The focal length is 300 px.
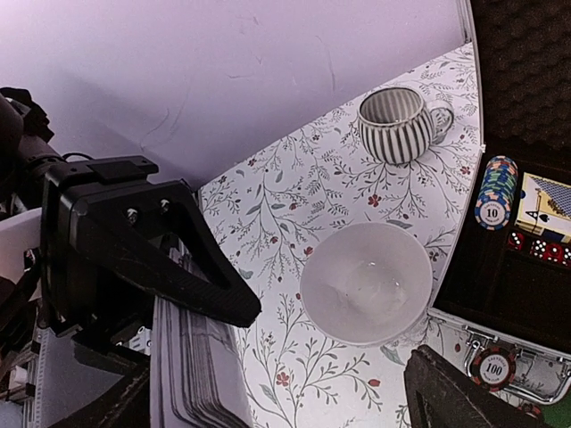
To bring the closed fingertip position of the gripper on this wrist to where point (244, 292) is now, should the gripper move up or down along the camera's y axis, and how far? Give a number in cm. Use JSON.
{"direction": "up", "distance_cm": 2.0}

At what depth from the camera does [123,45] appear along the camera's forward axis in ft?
1.352

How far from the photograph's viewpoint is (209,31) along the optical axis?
1.454 feet

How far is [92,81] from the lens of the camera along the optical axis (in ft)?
1.414

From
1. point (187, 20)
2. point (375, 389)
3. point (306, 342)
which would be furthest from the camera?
point (187, 20)

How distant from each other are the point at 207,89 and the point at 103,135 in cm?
22.3

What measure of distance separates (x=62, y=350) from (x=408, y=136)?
73.7 cm

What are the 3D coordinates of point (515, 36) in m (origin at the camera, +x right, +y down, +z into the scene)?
(0.193, -0.149, 0.177)

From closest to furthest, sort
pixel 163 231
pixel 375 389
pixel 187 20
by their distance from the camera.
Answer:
1. pixel 163 231
2. pixel 375 389
3. pixel 187 20

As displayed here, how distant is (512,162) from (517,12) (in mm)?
167

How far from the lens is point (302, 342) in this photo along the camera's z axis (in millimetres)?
305

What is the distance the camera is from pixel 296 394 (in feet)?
0.889

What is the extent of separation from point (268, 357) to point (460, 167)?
1.071 ft

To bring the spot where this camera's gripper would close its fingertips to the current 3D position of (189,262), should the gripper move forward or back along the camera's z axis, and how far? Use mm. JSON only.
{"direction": "forward", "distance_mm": 36}

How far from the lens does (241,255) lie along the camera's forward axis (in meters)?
0.418

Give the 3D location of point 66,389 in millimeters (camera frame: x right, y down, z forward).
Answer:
(-418, 335, 403)

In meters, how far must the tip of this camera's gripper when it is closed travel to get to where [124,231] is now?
0.076

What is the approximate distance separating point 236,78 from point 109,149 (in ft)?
0.942

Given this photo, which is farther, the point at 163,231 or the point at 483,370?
the point at 483,370

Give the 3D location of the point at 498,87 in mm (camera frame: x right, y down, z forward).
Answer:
(209, -124, 234)

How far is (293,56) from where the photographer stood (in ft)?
1.683

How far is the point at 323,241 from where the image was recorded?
0.291 metres

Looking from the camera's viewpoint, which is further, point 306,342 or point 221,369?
point 306,342

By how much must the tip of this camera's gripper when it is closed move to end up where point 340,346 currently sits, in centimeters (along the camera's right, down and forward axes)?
(5.2, 8.3, 19.1)

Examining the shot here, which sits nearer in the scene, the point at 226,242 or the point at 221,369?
the point at 221,369

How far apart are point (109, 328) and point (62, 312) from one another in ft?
0.092

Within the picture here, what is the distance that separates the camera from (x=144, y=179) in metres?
0.137
